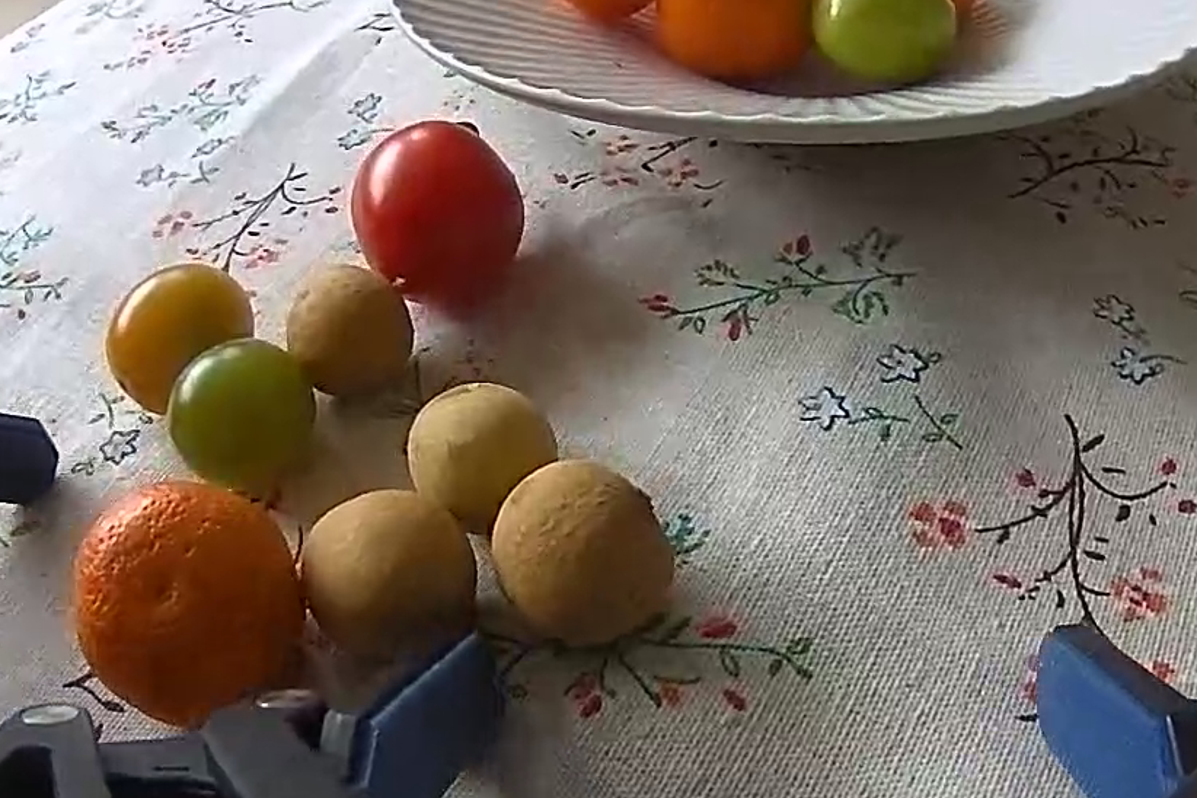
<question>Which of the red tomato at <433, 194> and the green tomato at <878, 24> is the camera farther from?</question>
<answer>green tomato</answer>
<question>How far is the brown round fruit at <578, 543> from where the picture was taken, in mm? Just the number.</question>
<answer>145</answer>
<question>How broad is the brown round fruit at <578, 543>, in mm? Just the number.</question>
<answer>24</answer>
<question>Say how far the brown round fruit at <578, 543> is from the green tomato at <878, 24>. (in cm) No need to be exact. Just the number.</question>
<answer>14</answer>
